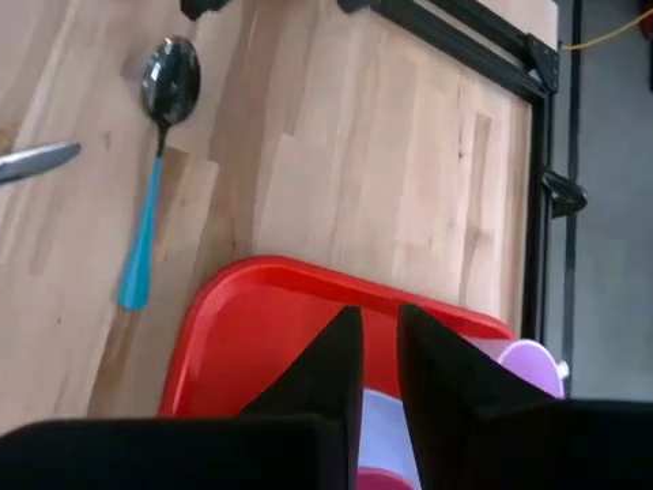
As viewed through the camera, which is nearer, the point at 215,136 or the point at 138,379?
the point at 138,379

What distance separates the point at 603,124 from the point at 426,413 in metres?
2.739

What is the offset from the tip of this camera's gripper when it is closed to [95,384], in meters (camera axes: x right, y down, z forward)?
(-0.165, 0.073, 0.183)

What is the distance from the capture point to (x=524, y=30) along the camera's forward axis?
0.574 metres

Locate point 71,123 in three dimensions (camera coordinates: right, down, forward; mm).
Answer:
(-178, -85, 310)

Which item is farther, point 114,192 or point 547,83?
point 547,83

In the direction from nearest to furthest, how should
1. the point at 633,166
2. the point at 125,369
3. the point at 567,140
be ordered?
the point at 125,369
the point at 567,140
the point at 633,166

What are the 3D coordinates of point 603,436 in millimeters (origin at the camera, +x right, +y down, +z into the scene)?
(22, 15, 34)

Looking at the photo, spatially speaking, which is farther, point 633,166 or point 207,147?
point 633,166

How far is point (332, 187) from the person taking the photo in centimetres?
40.2

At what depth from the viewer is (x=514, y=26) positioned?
540 millimetres

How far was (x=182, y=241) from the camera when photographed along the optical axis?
0.332 metres

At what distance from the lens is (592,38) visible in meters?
2.362

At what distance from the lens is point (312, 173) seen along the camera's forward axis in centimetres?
39.4

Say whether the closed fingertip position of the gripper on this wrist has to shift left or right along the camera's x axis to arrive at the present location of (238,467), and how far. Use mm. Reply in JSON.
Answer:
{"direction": "left", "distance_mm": 20}

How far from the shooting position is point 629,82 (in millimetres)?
2483

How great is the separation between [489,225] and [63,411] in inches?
16.78

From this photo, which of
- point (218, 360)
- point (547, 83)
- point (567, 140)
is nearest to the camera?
point (218, 360)

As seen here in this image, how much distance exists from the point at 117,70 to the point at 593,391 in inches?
87.13

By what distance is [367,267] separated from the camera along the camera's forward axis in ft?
1.331

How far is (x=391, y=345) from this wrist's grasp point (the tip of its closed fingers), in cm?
30.3

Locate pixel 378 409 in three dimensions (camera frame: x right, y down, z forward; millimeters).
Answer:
(42, 130, 347)

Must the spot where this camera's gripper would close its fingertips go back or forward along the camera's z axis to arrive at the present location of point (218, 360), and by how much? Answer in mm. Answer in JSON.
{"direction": "forward", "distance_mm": 220}

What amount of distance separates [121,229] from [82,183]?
0.040 m

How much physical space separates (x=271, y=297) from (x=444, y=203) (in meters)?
0.217

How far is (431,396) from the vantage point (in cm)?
7.3

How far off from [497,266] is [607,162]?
7.317ft
